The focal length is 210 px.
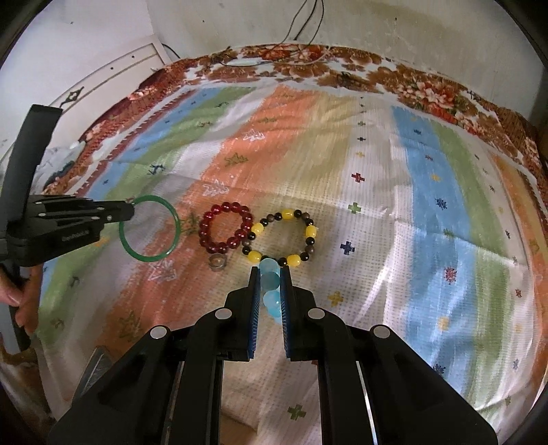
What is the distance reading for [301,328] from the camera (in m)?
0.069

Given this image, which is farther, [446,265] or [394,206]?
[394,206]

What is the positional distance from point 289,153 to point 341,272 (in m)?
0.202

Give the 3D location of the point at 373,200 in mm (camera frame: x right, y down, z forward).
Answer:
(128, -31, 247)

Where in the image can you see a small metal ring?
(217, 262)

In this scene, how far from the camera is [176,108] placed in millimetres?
496

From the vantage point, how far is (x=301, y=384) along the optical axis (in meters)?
0.141

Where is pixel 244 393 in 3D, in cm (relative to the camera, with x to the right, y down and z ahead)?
(-2.6, 14.8, 13.9)

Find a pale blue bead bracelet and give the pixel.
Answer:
(270, 280)

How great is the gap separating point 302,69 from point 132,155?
1.955 ft

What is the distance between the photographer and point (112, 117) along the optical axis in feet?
1.794

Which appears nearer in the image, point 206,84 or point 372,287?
point 372,287

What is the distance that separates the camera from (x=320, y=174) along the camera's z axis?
0.282 meters

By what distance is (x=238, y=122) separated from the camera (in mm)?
394

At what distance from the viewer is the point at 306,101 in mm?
428

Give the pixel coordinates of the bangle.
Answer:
(172, 219)

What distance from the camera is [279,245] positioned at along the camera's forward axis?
227 mm

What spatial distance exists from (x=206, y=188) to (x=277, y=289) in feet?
0.705

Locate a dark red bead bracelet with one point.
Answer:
[209, 225]

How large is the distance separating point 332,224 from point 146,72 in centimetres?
117.9
